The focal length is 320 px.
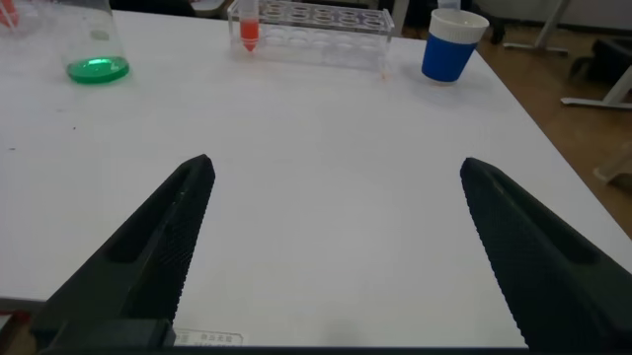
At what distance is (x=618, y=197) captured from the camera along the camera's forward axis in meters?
1.436

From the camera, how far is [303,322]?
0.221m

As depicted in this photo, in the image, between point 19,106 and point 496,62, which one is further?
point 496,62

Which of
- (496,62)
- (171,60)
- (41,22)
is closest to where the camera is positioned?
(171,60)

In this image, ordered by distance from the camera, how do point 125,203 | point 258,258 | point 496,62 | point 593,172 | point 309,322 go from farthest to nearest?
1. point 496,62
2. point 593,172
3. point 125,203
4. point 258,258
5. point 309,322

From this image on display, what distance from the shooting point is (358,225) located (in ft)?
0.939

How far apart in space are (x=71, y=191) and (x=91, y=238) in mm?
63

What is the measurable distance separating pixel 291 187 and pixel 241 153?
73 mm

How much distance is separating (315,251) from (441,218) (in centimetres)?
12.7

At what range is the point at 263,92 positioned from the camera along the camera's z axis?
0.436 metres

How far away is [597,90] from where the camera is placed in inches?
87.70

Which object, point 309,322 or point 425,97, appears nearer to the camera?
point 309,322

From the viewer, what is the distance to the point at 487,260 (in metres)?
0.269

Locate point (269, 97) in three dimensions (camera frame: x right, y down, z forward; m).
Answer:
(-0.059, -0.111, 0.427)

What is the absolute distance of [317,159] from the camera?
34.5cm

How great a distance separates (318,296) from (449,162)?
22.2 cm

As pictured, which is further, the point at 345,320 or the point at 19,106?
the point at 19,106

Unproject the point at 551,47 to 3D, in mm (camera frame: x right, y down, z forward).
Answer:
(2063, -1154, 2748)

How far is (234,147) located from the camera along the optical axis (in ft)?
1.145

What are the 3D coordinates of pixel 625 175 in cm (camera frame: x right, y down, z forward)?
(152.5, -2.8, 155.1)

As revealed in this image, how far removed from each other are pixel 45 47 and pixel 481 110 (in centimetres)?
64.9

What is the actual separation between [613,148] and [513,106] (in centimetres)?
183.5

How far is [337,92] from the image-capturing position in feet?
1.482
